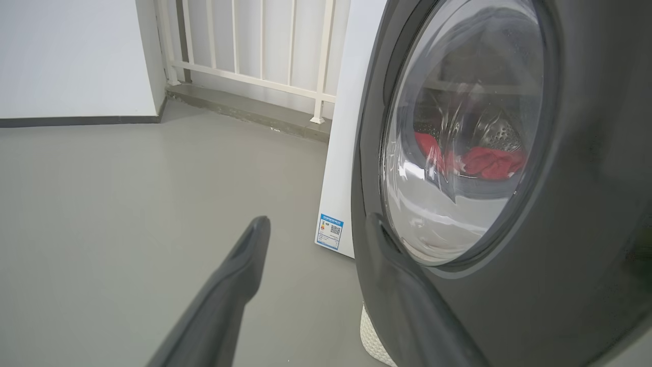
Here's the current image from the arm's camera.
Q1. Would the surface at 297,103 be farther from the viewpoint than the surface at 208,188? Return a boolean.
A1. true

Q2. Does the surface at 103,278 fall at a range of less than 0.2 m from the camera? Return a boolean.
A2. false

Q3. which is nearer, the surface at 357,40 or the surface at 310,33
A3. the surface at 357,40

Q4. What's the camera depth reading for the surface at 93,69 (meters)? No need to be exact.
A4. around 1.12 m

Q5. Let me know the depth of the surface at 261,25. Report lengths in meters. No need to be exact.
A5. around 1.18 m

Q6. Can you estimate how far the surface at 261,25 is from the surface at 208,188 (meters)? No need to be exact.
A6. around 0.83 m

